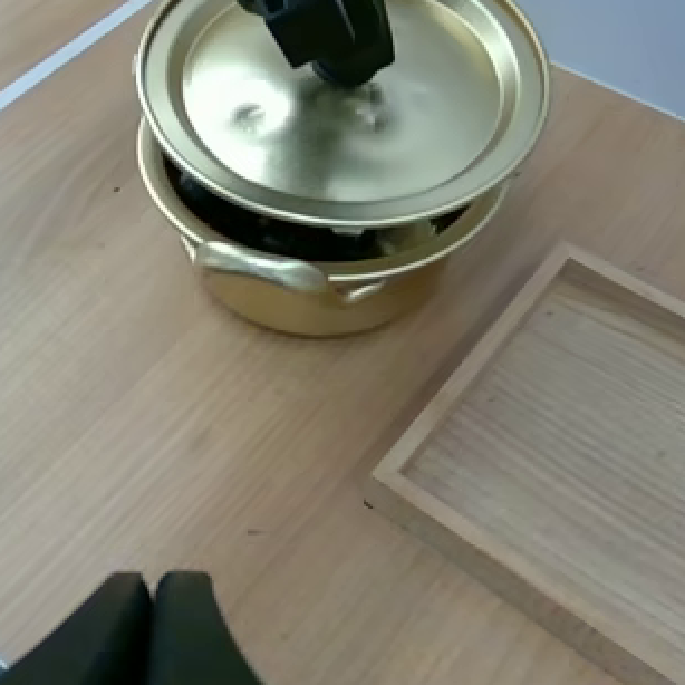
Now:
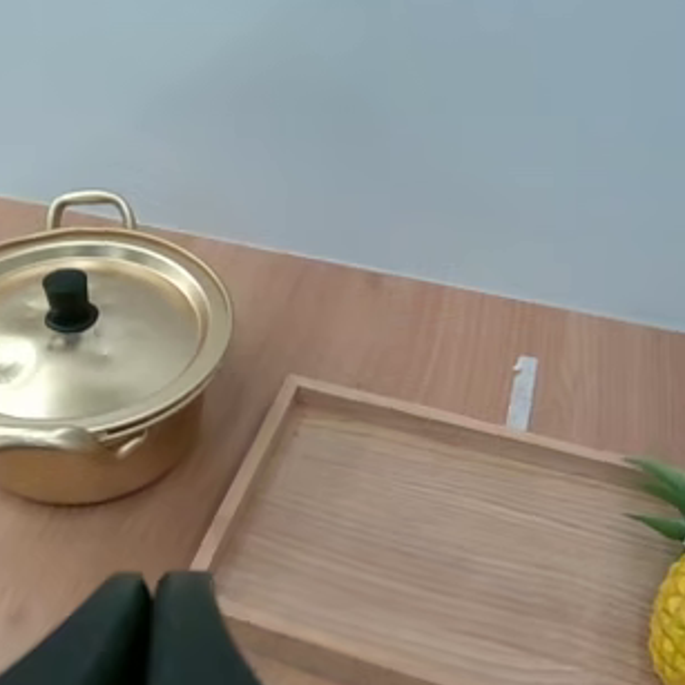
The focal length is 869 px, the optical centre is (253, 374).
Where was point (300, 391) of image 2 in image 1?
[569, 265]
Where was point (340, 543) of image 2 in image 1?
[571, 459]
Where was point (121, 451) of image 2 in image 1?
[350, 296]
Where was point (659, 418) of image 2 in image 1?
out of view
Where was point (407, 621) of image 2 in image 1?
[626, 573]
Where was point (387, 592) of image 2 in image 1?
[611, 532]
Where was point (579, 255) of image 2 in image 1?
out of view
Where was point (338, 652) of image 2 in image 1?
[539, 590]
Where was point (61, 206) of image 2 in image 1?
out of view
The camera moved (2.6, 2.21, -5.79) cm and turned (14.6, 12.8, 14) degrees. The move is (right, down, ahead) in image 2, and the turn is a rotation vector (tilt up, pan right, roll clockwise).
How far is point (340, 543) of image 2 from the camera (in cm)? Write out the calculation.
In image 1: (571, 459)
Lens distortion: small
With the camera's turn undone = (571, 459) rotated by (-14.6, -12.8, -14) degrees = (413, 623)
Parallax in y = 623 - 543 = 80 px
Pixels from centre = 623 - 374 = 249 px
Depth = (focal length × move down - pixels from centre × move ahead) / parallax = (869 × 2.21 - 249 × (-5.79)) / 80 = (1920.49 - (-1441.71)) / 80 = 3362.2 / 80 = 42.0 cm
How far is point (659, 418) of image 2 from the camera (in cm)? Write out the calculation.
In image 1: out of view, so can't triangulate
Depth ≈ 50.3 cm
